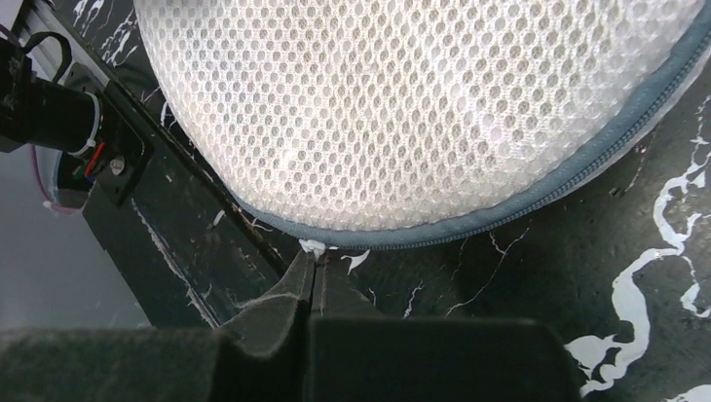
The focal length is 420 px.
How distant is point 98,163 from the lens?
40.9cm

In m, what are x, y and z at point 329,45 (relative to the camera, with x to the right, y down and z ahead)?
(-0.008, -0.050, 0.137)

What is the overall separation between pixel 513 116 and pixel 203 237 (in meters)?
0.269

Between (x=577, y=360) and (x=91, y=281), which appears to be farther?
(x=91, y=281)

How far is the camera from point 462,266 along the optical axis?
21.7cm

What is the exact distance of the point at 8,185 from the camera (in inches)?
20.96

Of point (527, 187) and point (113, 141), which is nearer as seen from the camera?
point (527, 187)

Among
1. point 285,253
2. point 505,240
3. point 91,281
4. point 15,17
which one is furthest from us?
point 15,17

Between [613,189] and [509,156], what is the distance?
104 mm

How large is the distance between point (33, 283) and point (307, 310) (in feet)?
1.702

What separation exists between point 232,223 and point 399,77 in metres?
0.215

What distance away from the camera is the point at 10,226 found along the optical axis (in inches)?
20.22

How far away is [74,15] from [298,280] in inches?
22.15

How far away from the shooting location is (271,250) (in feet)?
0.935

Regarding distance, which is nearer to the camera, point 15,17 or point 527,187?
point 527,187

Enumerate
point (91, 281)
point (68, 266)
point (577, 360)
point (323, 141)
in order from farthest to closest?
1. point (68, 266)
2. point (91, 281)
3. point (577, 360)
4. point (323, 141)

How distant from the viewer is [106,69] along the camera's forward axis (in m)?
0.439

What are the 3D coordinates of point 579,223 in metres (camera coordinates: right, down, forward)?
(0.101, 0.010, 0.194)

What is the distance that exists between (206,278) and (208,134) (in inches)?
7.75

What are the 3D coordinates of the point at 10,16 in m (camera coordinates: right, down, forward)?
(-0.475, -0.254, 0.560)

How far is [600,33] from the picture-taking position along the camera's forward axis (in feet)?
0.346

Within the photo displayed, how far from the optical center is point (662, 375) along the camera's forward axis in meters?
0.171

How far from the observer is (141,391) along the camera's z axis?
0.030 metres
